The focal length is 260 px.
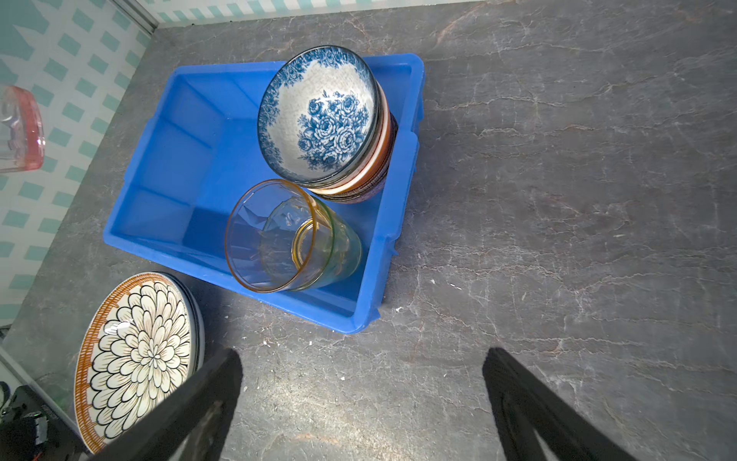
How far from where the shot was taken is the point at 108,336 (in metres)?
0.372

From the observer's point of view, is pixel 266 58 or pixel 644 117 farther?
pixel 266 58

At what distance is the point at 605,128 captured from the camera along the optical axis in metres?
0.267

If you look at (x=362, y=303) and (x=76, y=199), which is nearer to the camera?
(x=362, y=303)

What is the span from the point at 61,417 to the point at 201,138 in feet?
1.513

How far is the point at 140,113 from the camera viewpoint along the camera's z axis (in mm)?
554

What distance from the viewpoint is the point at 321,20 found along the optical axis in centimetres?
44.6

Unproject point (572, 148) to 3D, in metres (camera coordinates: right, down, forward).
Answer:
(0.222, -0.071, 0.272)

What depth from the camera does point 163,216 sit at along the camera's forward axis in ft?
1.246

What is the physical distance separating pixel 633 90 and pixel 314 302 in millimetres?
379

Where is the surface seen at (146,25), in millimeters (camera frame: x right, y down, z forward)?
(-548, -465, 654)

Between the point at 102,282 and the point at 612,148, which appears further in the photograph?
the point at 102,282

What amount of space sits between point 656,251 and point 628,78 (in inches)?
6.79

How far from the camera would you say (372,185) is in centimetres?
25.3

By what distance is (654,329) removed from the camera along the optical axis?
0.714ft

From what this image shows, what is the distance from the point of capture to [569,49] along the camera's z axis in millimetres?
298

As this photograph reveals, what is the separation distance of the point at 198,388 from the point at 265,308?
285mm

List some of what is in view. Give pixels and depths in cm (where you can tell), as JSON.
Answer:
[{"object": "amber cup", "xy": [275, 235]}, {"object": "petal-pattern plate", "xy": [135, 350], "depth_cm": 36.8}]
